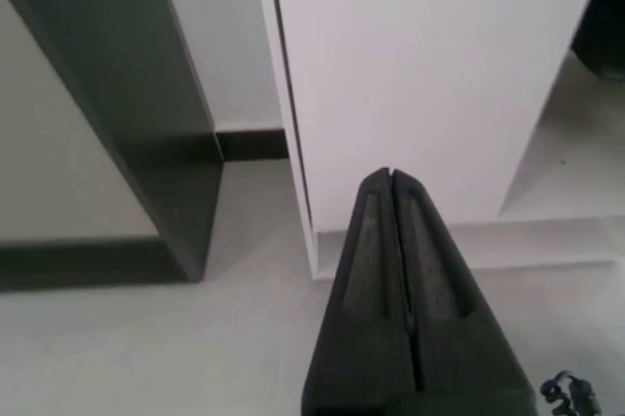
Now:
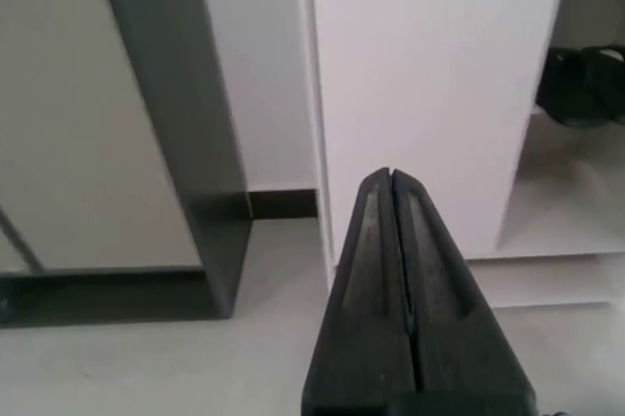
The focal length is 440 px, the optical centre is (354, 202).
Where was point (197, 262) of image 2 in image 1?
[153, 231]
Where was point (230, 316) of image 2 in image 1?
[200, 278]
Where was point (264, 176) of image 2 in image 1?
[234, 116]
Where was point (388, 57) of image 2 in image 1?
out of view
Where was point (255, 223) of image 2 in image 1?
[227, 166]
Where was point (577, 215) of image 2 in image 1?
[593, 169]
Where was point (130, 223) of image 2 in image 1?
[65, 193]
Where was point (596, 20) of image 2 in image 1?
out of view
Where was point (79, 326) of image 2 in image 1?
[33, 293]
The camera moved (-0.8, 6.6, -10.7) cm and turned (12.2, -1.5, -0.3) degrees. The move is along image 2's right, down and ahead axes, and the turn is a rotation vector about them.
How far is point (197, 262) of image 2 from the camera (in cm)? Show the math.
Match in image 1: (153, 231)
Lens distortion: small
Corrected for the turn = (153, 231) rotated by (-12.2, 1.5, 0.3) degrees = (159, 326)
Disparity in y = 326 - 262 = 64 px
Pixels from centre = 326 - 202 = 124 px
Depth = (focal length * move down - pixels from centre * move ahead) / disparity = (440 * 6.6 - 124 * (-10.7)) / 64 = (2904 - (-1326.8)) / 64 = 4230.8 / 64 = 66.1 cm
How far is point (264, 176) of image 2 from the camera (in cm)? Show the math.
Match in image 1: (234, 116)
Lens distortion: small
Corrected for the turn = (234, 116) rotated by (-12.2, 1.5, 0.3) degrees = (249, 210)
Disparity in y = 210 - 176 = 34 px
Pixels from centre = 210 - 202 = 8 px
Depth = (focal length * move down - pixels from centre * move ahead) / disparity = (440 * 6.6 - 8 * (-10.7)) / 34 = (2904 - (-85.6)) / 34 = 2989.6 / 34 = 87.9 cm
